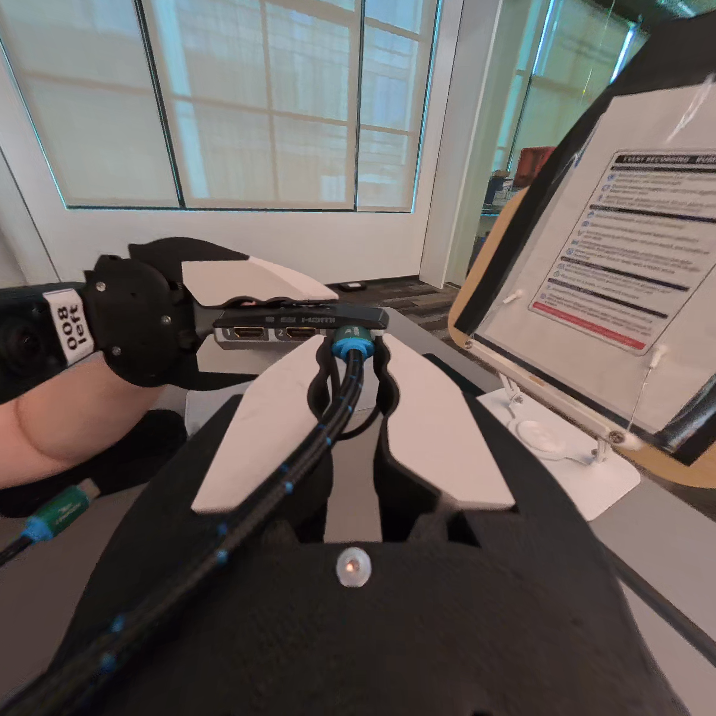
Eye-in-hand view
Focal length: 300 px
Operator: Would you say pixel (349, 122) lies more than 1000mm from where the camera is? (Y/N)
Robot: Y
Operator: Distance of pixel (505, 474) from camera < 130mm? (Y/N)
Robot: Y
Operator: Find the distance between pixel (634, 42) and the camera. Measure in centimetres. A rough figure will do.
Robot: 370
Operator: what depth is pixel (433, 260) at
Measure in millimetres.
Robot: 3510
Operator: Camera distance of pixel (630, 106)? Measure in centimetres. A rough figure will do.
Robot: 31
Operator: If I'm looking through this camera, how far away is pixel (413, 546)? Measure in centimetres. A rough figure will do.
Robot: 5
